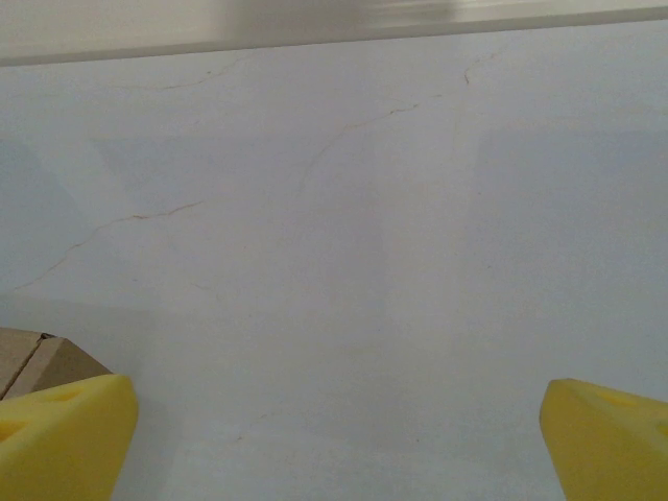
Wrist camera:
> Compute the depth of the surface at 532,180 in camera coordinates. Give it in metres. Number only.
0.232
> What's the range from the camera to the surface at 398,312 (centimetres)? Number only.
19.1
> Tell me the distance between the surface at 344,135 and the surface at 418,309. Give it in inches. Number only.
5.8
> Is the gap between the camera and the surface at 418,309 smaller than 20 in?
Yes.
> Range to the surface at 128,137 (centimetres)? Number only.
33.0
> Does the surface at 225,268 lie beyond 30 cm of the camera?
No.
